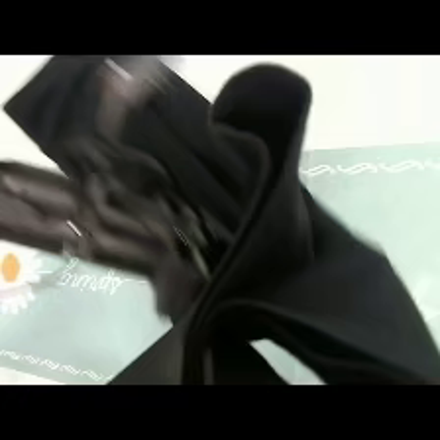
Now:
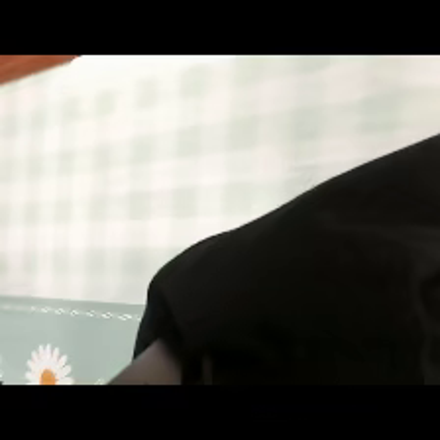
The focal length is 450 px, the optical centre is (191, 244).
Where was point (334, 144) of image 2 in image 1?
out of view
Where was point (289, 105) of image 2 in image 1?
out of view
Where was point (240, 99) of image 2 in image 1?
out of view
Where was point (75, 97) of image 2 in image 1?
out of view
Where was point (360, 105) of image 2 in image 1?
out of view
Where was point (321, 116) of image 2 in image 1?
out of view
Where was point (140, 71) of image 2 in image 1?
out of view
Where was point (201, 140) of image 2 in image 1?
out of view
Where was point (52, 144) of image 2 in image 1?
out of view
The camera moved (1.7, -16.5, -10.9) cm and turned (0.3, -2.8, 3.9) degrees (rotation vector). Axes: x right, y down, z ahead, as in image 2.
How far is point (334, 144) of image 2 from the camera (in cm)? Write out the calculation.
Same point in image 1: out of view, so can't triangulate
Depth ≈ 48.6 cm
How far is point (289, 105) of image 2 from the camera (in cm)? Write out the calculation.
Same point in image 1: out of view, so can't triangulate
Depth ≈ 51.3 cm
